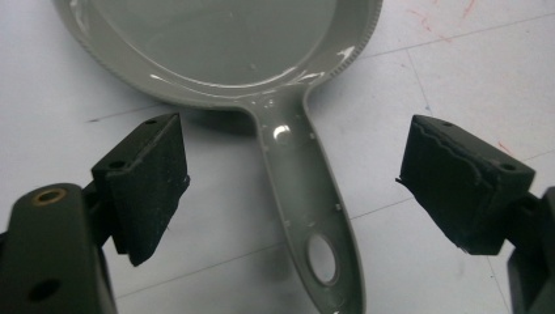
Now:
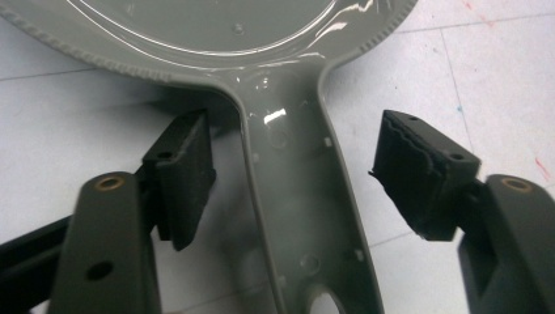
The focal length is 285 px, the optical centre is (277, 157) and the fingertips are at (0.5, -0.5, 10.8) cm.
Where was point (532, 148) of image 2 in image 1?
[494, 134]
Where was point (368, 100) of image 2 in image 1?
[352, 107]
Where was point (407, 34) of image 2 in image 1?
[379, 56]
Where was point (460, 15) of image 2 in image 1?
[421, 36]
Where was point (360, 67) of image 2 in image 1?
[343, 84]
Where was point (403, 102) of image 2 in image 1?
[380, 107]
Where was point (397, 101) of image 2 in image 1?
[374, 106]
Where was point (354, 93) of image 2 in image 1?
[340, 103]
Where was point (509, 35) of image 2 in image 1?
[466, 47]
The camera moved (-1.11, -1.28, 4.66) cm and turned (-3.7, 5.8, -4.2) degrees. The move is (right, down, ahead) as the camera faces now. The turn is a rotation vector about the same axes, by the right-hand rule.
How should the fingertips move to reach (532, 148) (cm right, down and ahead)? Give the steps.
Same point in image 1: (494, 134)
Lens distortion: small
Without the rotation = (494, 134) rotated by (3.7, -5.8, 4.2) degrees = (454, 132)
Shift in x = 454 - 532 = -78 px
Pixels from centre = 454 - 277 = 177 px
Depth = (focal length * move right - pixels from centre * move ahead) / shift = (285 * (-1.11) - 177 * 4.66) / (-78) = (-316.35 - 824.82) / (-78) = -1141.17 / (-78) = 14.6 cm
Right of the camera = (x - centre x) * depth / focal length = (532 - 277) * 14.6 / 285 = 13.1 cm
Down from the camera = (y - centre y) * depth / focal length = (148 - 157) * 14.6 / 285 = -0.5 cm
From the fingertips = (right, down, depth) - fingertips = (13.1, -0.5, 14.6) - (0.5, -0.5, 10.8) = (12.6, 0.0, 3.8) cm
Between the fingers? no
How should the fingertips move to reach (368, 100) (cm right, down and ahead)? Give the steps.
Same point in image 1: (352, 107)
Lens distortion: small
Without the rotation = (352, 107) rotated by (3.7, -5.8, 4.2) degrees = (327, 94)
Shift in x = 327 - 368 = -41 px
Pixels from centre = 327 - 277 = 50 px
Depth = (focal length * move right - pixels from centre * move ahead) / shift = (285 * (-1.11) - 50 * 4.66) / (-41) = (-316.35 - 233) / (-41) = -549.35 / (-41) = 13.4 cm
Right of the camera = (x - centre x) * depth / focal length = (368 - 277) * 13.4 / 285 = 4.3 cm
Down from the camera = (y - centre y) * depth / focal length = (100 - 157) * 13.4 / 285 = -2.7 cm
From the fingertips = (right, down, depth) - fingertips = (4.3, -2.7, 13.4) - (0.5, -0.5, 10.8) = (3.8, -2.2, 2.6) cm
Between the fingers? no
